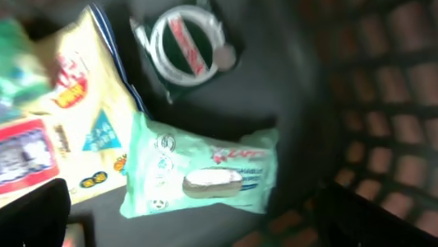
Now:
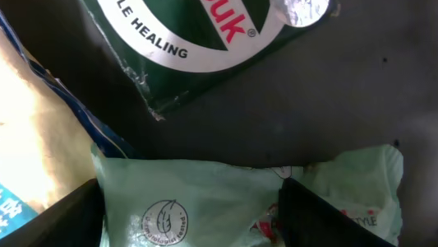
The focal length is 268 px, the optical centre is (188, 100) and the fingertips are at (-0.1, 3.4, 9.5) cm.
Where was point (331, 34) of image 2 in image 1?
[239, 74]
